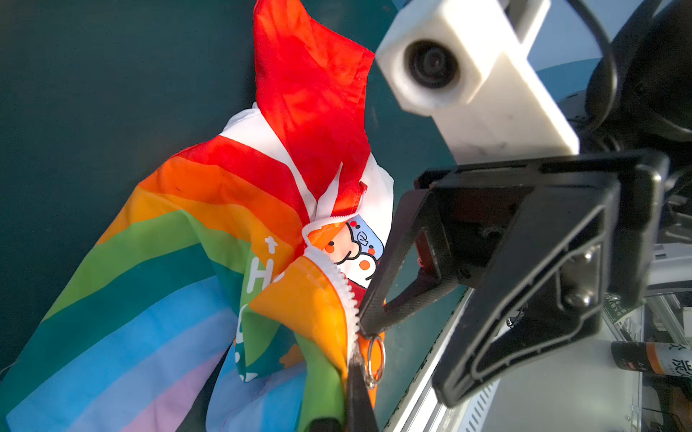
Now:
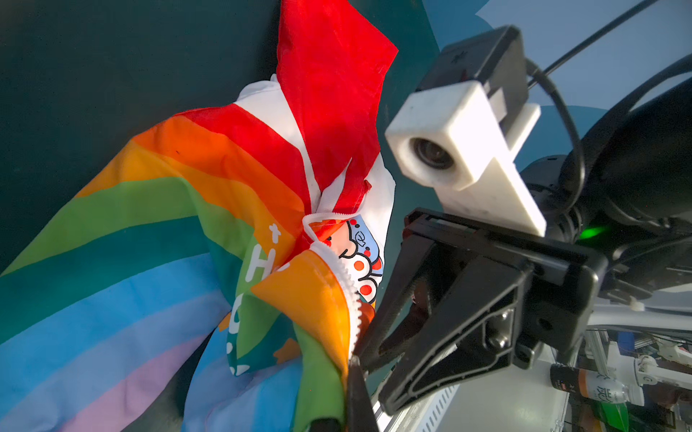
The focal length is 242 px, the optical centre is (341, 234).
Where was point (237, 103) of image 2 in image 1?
[222, 134]
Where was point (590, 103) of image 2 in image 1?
[585, 56]
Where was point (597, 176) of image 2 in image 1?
moved
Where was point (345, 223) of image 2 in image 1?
[345, 225]
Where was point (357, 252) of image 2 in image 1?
[361, 252]
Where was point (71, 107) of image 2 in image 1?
[86, 169]
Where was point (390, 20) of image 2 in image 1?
[363, 29]
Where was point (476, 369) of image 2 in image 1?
moved
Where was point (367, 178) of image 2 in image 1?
[361, 180]
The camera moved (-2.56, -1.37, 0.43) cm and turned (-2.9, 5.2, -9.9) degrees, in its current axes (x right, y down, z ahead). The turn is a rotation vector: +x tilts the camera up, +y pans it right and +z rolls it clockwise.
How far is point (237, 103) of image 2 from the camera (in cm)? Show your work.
Match in image 1: (222, 134)
Lens distortion: small, but non-square pixels can throw off triangulation
Estimated depth ~ 22.2 cm
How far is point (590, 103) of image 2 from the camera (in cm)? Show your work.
Match in image 1: (585, 56)
Lens distortion: small, but non-square pixels can throw off triangulation
Estimated depth ~ 45.7 cm
